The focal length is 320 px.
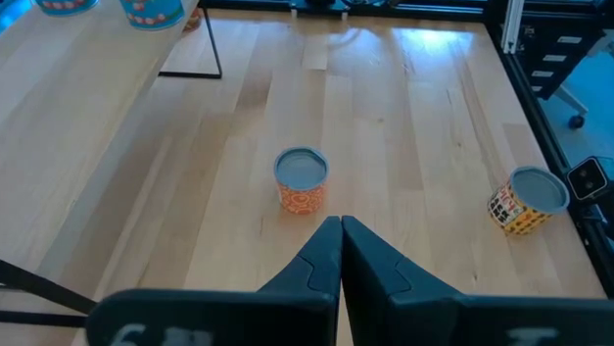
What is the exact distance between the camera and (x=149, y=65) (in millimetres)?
338

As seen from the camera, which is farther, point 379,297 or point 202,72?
point 202,72

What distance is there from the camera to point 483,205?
0.42 meters

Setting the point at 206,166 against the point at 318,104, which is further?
the point at 318,104

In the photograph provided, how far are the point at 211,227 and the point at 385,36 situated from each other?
0.51 metres

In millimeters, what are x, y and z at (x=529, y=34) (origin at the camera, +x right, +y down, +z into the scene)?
(483, -300, 678)

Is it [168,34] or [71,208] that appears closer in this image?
[71,208]

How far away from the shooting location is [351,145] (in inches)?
18.63

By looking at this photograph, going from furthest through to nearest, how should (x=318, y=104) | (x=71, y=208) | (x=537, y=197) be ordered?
(x=318, y=104) → (x=537, y=197) → (x=71, y=208)

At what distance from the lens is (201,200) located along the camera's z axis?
41.6 centimetres

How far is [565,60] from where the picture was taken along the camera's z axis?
0.71 meters

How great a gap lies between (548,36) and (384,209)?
1.987ft

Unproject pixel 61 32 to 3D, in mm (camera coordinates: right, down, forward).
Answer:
(-287, -164, 369)

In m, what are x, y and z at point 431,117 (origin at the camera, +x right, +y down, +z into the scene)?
(0.201, -0.090, 0.509)

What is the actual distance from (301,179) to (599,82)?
2181 mm

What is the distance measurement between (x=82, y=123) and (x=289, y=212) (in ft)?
0.78

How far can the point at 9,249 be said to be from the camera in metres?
0.22

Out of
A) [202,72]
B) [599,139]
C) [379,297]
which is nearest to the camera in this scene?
[379,297]

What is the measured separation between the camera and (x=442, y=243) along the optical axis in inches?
15.18

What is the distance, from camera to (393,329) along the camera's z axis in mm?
57

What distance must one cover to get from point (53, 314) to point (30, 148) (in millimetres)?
183

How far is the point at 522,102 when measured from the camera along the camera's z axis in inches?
21.13

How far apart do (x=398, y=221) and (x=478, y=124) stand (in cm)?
23.2
